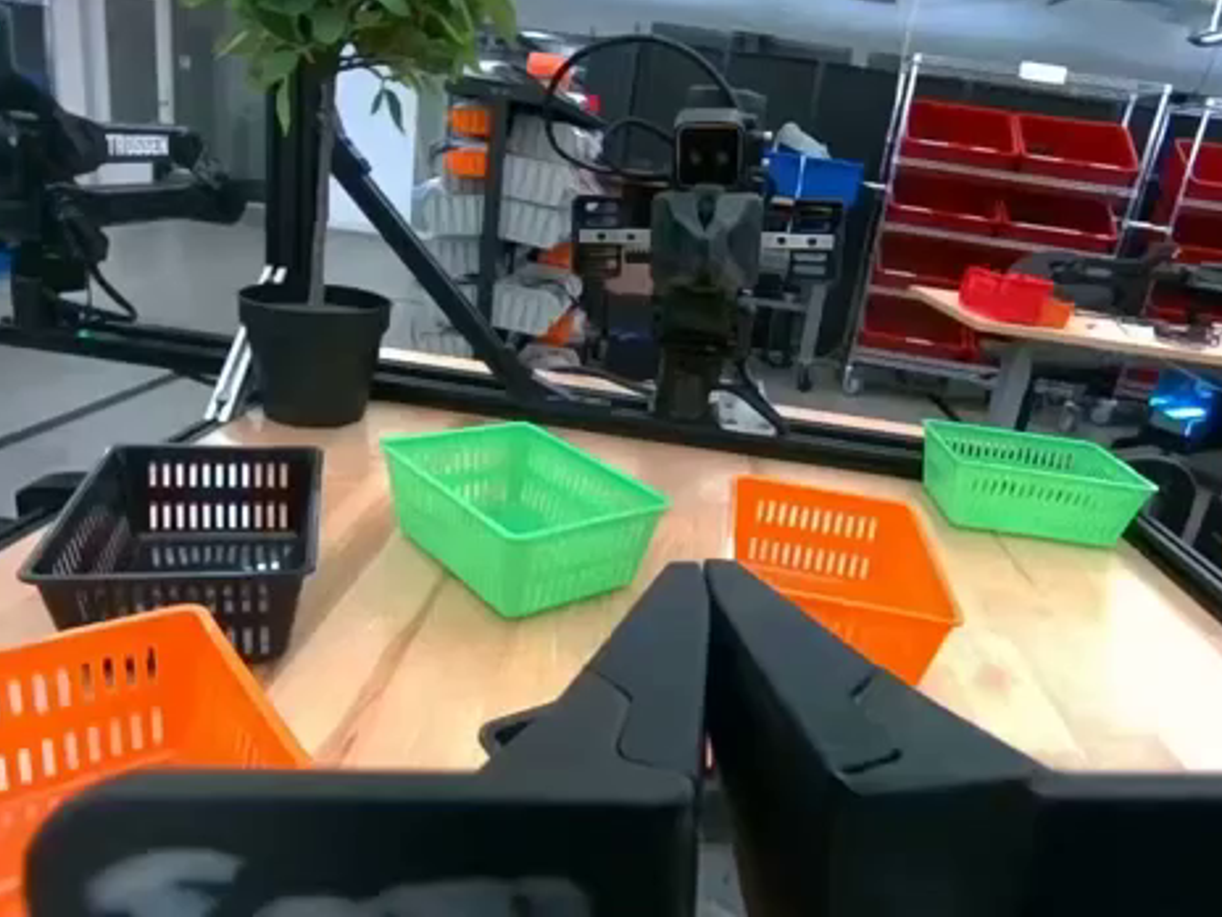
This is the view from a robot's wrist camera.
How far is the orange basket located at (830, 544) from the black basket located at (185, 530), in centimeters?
38 centimeters.
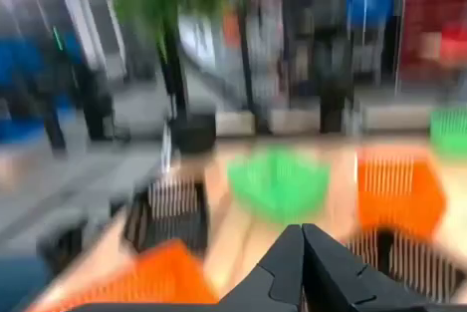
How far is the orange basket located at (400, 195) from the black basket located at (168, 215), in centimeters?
37 centimeters.
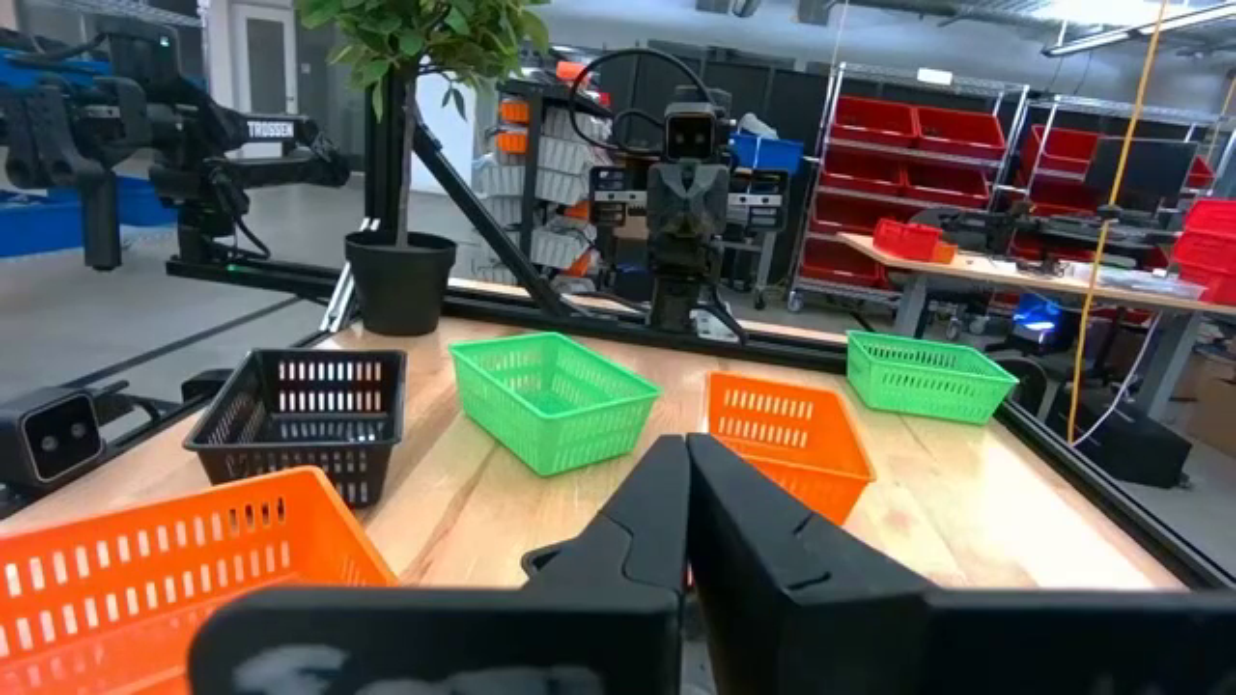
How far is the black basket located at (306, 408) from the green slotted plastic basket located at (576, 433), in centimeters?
21 centimeters.
